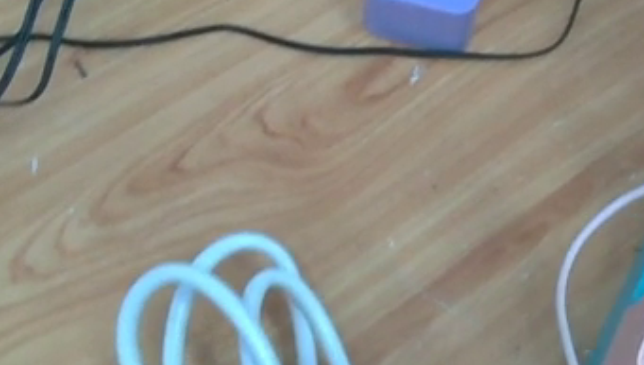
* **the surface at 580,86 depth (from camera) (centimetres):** 37
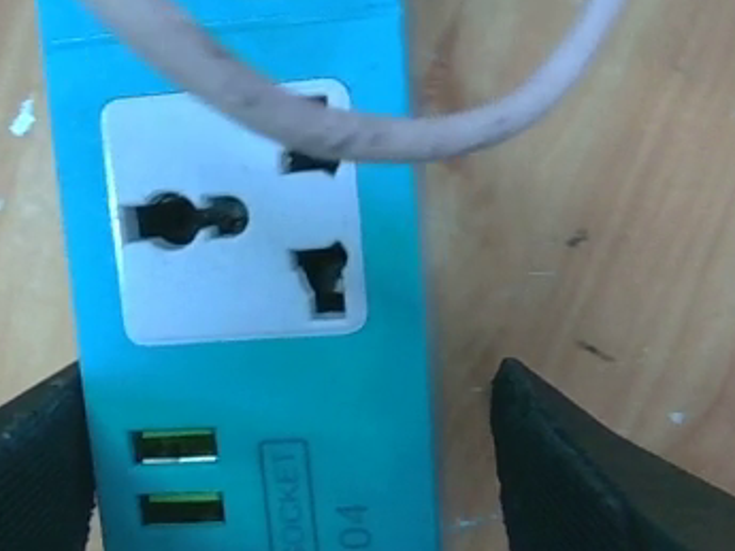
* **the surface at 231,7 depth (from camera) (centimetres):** 12
